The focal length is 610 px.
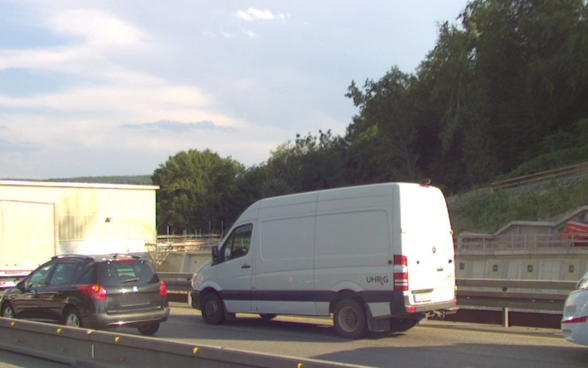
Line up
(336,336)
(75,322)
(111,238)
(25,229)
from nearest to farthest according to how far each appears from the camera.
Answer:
(75,322) < (336,336) < (25,229) < (111,238)

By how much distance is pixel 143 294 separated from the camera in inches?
401

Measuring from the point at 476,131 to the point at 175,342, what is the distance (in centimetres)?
7317

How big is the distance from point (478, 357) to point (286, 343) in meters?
3.25

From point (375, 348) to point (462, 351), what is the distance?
4.39 feet

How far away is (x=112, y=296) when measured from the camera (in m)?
9.82

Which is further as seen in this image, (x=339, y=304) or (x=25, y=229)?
(x=25, y=229)

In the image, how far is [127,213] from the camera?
73899mm

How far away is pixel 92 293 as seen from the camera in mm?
9969

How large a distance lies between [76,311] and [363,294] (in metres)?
4.91

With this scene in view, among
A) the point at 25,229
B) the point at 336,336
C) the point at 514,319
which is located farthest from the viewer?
the point at 25,229

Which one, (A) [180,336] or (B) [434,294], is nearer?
(B) [434,294]

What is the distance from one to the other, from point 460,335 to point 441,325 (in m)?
1.62

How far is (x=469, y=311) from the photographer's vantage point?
1339 centimetres

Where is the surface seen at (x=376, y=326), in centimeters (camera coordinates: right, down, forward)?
(141, 234, 1024)

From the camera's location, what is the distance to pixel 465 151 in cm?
7874

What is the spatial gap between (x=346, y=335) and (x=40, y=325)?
497 centimetres

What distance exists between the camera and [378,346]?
9.88 metres

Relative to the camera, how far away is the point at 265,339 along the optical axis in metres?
11.0

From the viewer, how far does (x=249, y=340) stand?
35.0 ft

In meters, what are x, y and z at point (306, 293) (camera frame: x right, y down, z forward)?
(0.24, 1.96, 11.21)

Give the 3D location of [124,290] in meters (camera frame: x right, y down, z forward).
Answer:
(-2.80, 1.71, 10.08)

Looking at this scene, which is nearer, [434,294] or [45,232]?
[434,294]
